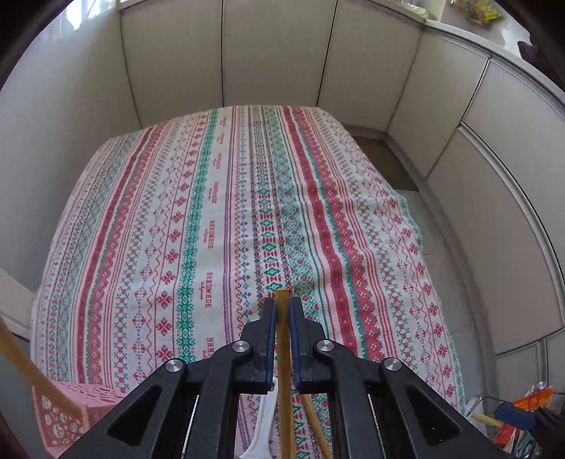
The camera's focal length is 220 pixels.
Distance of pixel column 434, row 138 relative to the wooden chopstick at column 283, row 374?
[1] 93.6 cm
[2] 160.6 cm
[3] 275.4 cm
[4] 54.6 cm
[1]
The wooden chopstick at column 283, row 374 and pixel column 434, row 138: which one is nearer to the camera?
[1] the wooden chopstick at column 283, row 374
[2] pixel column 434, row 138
[1]
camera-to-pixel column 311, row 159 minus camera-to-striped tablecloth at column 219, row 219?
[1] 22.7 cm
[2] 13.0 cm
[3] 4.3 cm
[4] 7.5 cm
[4]
